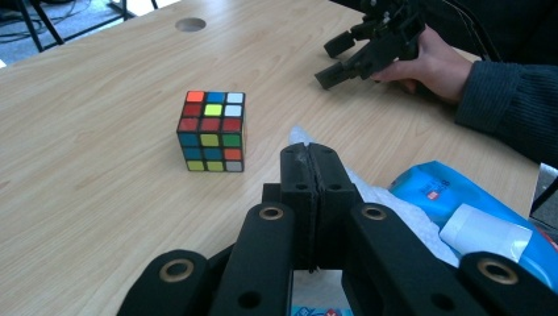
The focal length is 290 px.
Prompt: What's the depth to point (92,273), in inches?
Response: 8.7 inches from the camera.

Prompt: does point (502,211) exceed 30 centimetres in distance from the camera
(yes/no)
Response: No.

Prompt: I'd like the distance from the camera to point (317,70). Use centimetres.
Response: Roughly 40.7 centimetres.

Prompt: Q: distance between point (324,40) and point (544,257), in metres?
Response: Approximately 0.395 metres.

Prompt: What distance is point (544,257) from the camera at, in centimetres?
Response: Estimated at 17.0 centimetres.

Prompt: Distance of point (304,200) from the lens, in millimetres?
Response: It's roughly 80 millimetres from the lens.

